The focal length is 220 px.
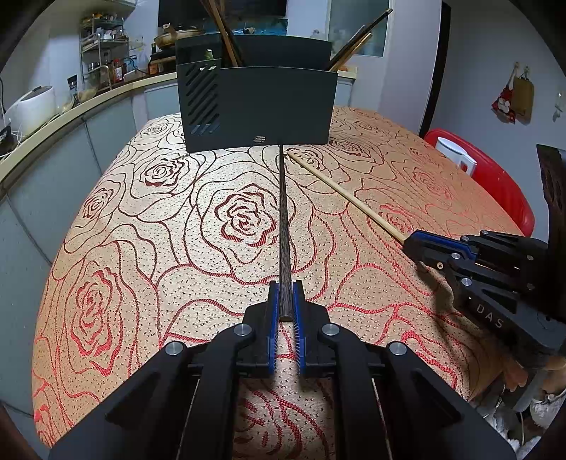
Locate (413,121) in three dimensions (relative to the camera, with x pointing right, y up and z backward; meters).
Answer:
(0.687, 0.595, -0.883)

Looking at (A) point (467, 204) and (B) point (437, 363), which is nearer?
(B) point (437, 363)

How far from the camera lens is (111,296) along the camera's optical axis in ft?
0.380

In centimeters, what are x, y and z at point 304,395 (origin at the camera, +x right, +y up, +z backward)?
(1.1, -8.2, -9.0)

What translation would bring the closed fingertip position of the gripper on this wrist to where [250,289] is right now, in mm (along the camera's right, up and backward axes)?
(-20, 1, -3)

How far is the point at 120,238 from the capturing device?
15.3 cm

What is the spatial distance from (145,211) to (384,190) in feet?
0.836

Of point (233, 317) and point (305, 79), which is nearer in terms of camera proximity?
point (233, 317)

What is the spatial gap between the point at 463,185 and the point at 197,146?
1.443 ft

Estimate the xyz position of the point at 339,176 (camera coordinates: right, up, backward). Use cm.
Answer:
(6.5, 6.7, -24.0)

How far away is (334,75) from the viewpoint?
229 mm

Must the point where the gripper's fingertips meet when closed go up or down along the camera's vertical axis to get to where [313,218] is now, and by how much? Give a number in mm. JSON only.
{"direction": "up", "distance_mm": 49}

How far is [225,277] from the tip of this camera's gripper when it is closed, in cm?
3.8

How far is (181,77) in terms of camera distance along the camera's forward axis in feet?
0.633

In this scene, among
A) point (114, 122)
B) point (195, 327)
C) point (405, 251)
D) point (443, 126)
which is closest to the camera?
point (195, 327)

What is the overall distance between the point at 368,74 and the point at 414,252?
1.108m

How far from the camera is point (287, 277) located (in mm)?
138

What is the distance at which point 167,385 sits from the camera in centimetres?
4.8

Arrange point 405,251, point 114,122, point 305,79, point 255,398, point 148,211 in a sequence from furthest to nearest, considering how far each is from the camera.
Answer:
point 114,122
point 305,79
point 148,211
point 405,251
point 255,398

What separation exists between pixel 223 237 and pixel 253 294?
5.5cm

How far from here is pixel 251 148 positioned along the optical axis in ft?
0.929

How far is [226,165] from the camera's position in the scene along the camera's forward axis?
0.243 meters

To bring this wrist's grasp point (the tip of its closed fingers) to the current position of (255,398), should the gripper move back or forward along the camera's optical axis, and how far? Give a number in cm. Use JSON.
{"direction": "back", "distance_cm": 4.4}

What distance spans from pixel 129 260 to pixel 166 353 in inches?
4.39

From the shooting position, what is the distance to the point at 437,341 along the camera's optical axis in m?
0.107

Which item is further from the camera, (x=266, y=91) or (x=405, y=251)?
(x=266, y=91)
